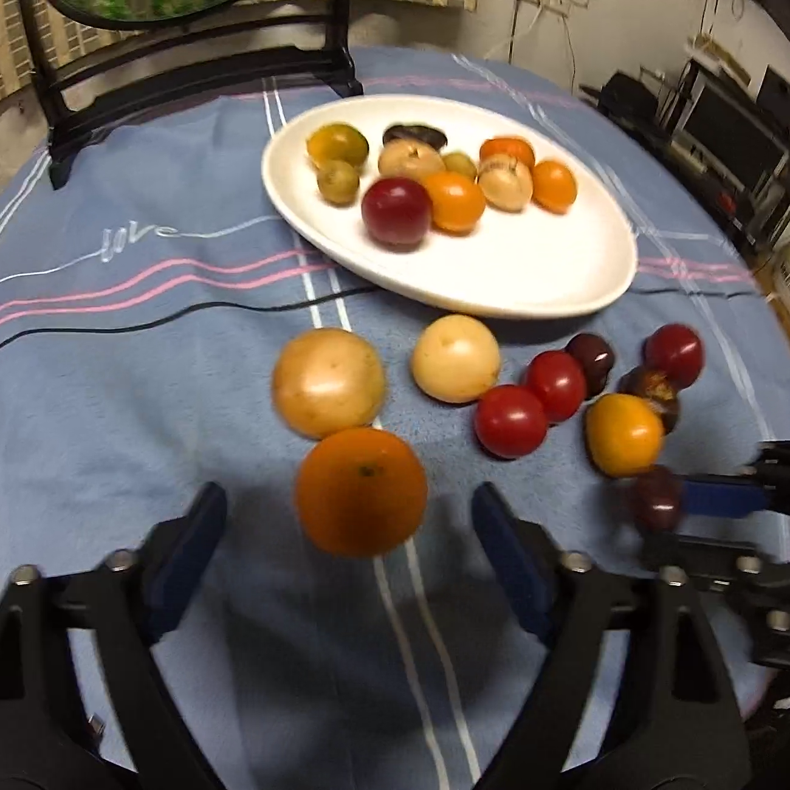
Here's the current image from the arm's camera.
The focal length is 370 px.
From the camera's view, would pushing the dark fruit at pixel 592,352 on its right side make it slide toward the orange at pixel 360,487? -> yes
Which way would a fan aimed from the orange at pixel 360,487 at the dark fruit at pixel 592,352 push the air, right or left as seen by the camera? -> right
